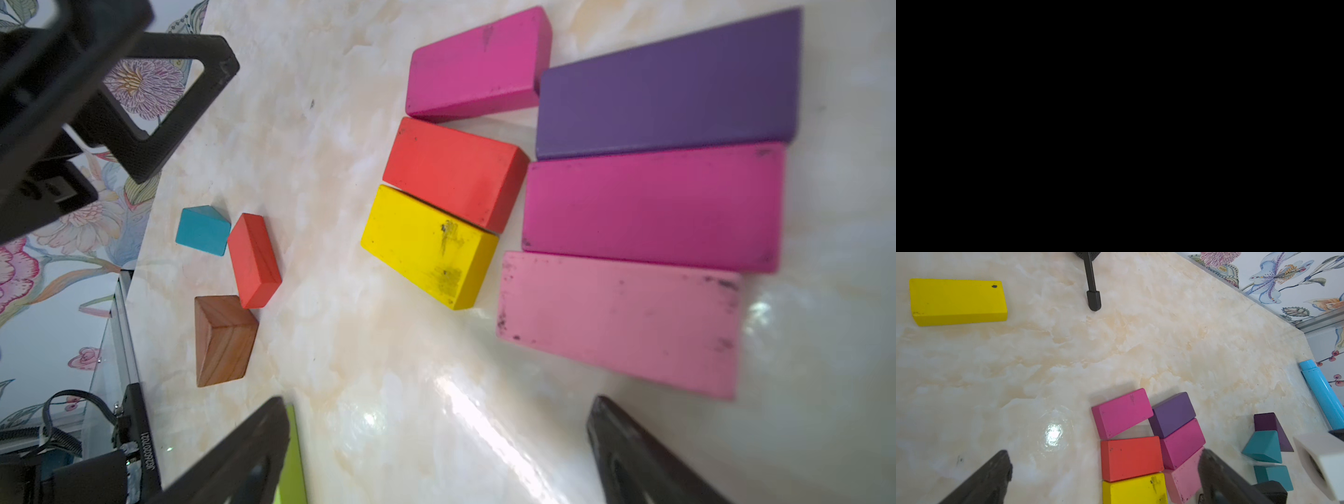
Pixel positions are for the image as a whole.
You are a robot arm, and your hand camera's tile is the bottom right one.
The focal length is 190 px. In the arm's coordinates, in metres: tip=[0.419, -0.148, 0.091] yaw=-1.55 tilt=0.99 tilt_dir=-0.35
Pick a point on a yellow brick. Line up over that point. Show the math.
Yellow brick: pixel (1134, 499)
Spot straight below the gripper: (1059, 455)
Gap right in the image ≈ 0.064 m
Gap up in the image ≈ -0.032 m
Image right, in the arm's axes = (cos(yaw), sin(yaw)) = (cos(-1.55), sin(-1.55)) = (0.021, -1.000)
Image up, in the arm's axes = (-sin(yaw), cos(yaw)) = (1.000, 0.021)
Move = gap right × image right + gap up × image up = 0.064 × (0.021, -1.000) + (-0.032) × (1.000, 0.021) = (-0.031, -0.065) m
Goal = tip + move = (0.419, -0.148) + (-0.031, -0.065) = (0.388, -0.213) m
Distance to move = √((-0.031)² + (-0.065)²) = 0.072 m
Already lined up (within 0.02 m)? 0.072 ≥ 0.02, so no
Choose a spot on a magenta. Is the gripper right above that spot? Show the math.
Magenta: pixel (1121, 412)
Spot straight below the gripper: (1059, 455)
Gap right in the image ≈ 0.053 m
Gap up in the image ≈ 0.034 m
Image right, in the arm's axes = (cos(yaw), sin(yaw)) = (cos(-1.55), sin(-1.55)) = (0.021, -1.000)
Image up, in the arm's axes = (-sin(yaw), cos(yaw)) = (1.000, 0.021)
Move = gap right × image right + gap up × image up = 0.053 × (0.021, -1.000) + 0.034 × (1.000, 0.021) = (0.035, -0.052) m
Goal = tip + move = (0.419, -0.148) + (0.035, -0.052) = (0.454, -0.200) m
Distance to move = √(0.035² + (-0.052)²) = 0.063 m
Lined up (within 0.02 m)? 0.063 ≥ 0.02, so no
